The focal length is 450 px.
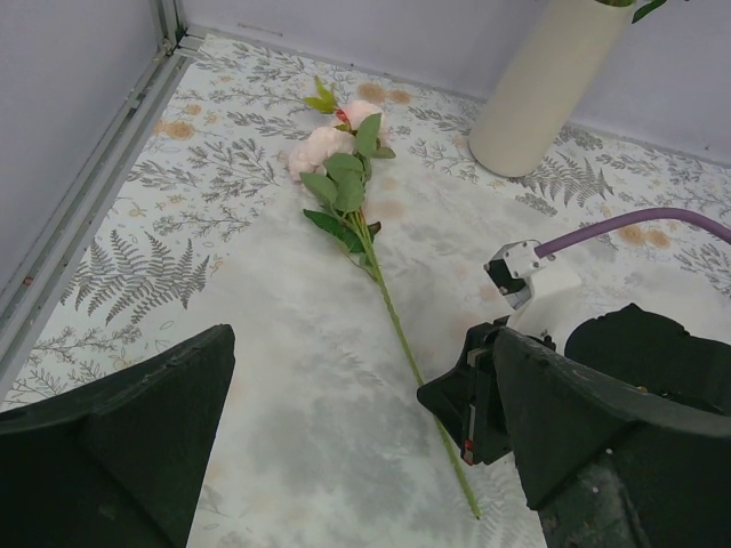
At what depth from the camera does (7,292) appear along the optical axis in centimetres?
39.6

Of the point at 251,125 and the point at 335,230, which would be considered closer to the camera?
the point at 335,230

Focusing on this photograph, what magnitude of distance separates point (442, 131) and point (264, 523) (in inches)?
19.60

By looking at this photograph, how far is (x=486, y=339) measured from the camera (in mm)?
302

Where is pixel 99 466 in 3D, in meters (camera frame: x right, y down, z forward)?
(-0.046, 0.032, 0.075)

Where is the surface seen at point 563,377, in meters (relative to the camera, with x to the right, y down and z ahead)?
(0.043, 0.022, 0.097)

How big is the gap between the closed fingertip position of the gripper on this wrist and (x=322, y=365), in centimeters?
26.7

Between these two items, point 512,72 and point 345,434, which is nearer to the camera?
point 345,434

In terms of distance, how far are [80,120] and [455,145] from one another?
0.443 metres

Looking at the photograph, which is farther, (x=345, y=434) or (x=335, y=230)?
(x=335, y=230)

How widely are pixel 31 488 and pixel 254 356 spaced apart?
0.345 m

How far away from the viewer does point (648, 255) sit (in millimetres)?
557

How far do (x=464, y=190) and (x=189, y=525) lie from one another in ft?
1.636

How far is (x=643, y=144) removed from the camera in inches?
26.47

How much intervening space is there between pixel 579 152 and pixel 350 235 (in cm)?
39.3

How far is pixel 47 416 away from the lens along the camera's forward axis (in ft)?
0.236

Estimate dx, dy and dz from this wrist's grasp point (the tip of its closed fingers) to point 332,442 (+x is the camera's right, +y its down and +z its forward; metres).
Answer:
(-0.027, 0.120, 0.226)

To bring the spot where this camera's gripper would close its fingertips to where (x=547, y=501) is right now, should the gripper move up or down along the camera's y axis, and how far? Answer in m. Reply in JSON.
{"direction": "down", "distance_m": 0.034}

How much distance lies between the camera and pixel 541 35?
0.439 meters

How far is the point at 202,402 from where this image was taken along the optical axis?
0.121 m

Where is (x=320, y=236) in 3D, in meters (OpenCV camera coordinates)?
(-0.050, -0.044, 0.476)

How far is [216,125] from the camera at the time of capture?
20.80 inches

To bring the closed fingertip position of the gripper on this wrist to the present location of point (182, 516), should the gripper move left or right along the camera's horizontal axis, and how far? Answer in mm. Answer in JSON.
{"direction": "left", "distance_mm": 44}

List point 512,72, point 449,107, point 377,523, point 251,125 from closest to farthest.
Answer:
1. point 377,523
2. point 512,72
3. point 251,125
4. point 449,107

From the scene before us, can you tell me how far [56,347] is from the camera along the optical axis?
373 mm

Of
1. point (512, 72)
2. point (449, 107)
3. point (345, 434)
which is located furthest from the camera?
point (449, 107)

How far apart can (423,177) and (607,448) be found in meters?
0.494
